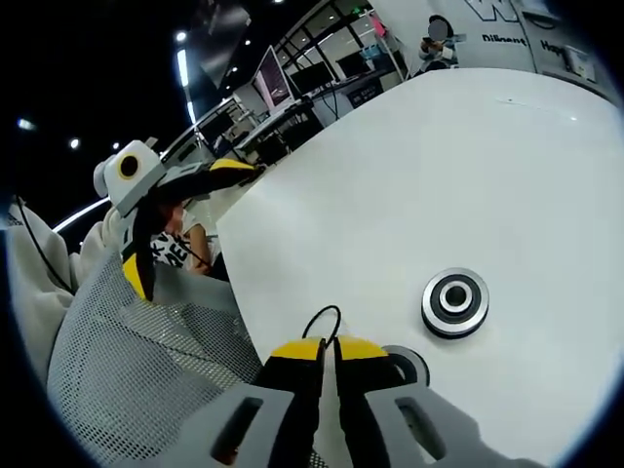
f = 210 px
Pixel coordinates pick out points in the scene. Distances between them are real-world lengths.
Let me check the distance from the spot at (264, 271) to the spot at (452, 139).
306mm
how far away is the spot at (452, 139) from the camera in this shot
219mm
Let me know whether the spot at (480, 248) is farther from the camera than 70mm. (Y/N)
Y
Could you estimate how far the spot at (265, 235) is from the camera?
294mm
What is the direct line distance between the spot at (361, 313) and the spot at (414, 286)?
44mm
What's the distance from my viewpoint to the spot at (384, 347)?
101mm
